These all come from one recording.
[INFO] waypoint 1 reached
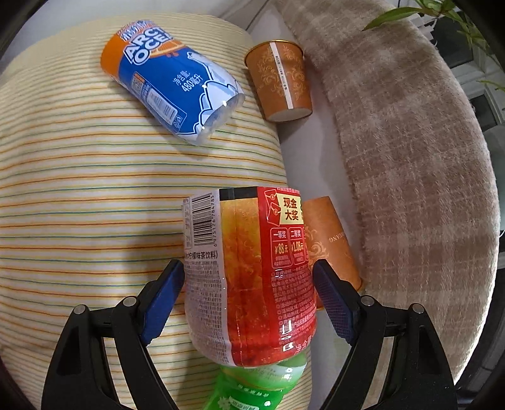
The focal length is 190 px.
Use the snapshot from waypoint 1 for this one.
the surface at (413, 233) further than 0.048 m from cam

yes

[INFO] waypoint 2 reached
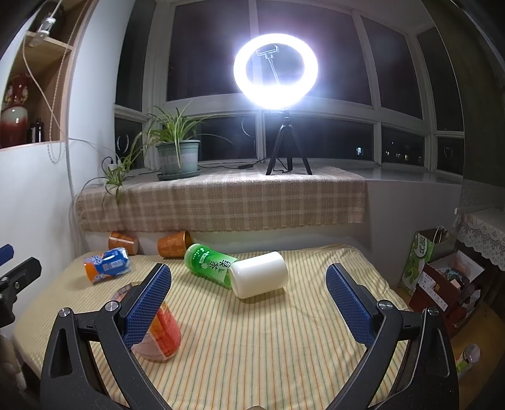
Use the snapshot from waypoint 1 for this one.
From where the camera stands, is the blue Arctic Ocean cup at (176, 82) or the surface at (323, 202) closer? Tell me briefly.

It's the blue Arctic Ocean cup at (176, 82).

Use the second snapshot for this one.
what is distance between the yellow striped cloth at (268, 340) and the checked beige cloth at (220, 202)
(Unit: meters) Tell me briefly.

~0.337 m

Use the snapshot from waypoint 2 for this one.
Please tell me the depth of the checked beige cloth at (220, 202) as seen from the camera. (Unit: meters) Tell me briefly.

I'd estimate 0.482 m.

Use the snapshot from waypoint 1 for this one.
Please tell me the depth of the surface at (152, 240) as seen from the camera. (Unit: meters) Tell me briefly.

Close to 0.132 m.

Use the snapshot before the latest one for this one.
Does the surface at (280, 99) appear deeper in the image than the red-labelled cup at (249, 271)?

yes

